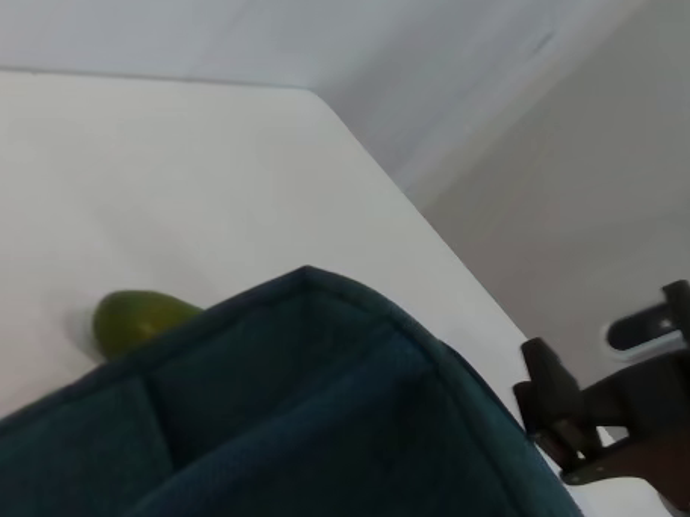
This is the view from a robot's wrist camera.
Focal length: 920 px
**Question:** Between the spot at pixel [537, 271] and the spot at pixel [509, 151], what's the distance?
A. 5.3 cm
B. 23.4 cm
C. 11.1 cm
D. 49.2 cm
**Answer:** B. 23.4 cm

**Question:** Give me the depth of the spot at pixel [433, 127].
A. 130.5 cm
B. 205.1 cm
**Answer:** A. 130.5 cm

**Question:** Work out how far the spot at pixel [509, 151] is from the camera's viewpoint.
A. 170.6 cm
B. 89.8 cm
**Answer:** A. 170.6 cm

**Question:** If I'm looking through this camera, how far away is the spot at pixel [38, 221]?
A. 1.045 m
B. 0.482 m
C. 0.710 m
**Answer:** B. 0.482 m

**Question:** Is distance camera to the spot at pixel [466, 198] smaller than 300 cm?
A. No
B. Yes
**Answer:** B. Yes

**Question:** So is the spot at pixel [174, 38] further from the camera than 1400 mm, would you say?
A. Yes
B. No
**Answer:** B. No

